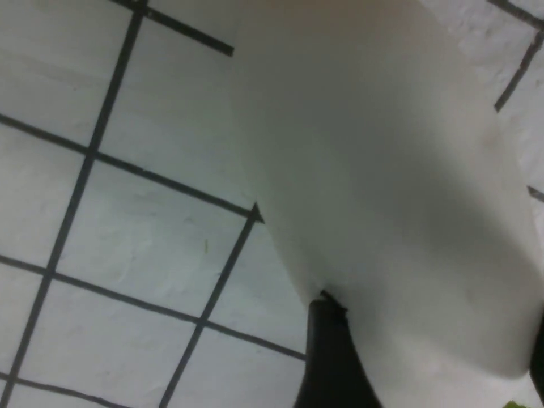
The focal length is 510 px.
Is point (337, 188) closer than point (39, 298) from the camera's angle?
Yes

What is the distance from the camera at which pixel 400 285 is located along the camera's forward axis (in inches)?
4.90

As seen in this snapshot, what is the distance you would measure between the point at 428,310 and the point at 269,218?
4.6cm

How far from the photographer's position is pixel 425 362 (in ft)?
0.408

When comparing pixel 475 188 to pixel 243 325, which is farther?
pixel 243 325

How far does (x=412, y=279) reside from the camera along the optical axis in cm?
12.5

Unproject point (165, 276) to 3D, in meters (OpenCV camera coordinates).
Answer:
(-0.032, 0.022, 0.150)

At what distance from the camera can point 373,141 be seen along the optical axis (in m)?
0.124

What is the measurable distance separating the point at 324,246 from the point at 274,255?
30mm

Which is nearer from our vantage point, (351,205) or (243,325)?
(351,205)

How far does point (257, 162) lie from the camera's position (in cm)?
13.2

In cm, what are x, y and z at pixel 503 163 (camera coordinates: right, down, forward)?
(6.3, -1.1, 14.6)

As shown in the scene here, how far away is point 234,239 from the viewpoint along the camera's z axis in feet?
0.489

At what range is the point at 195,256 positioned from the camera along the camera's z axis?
0.490 feet

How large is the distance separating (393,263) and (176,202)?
6.1 centimetres

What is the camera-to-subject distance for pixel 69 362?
0.512ft

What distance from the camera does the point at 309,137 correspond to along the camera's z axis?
0.123 meters

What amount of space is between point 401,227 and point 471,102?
40 millimetres

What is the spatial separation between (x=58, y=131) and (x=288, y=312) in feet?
0.280

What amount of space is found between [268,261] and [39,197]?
67 mm

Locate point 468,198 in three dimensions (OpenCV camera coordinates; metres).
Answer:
(0.049, -0.001, 0.130)
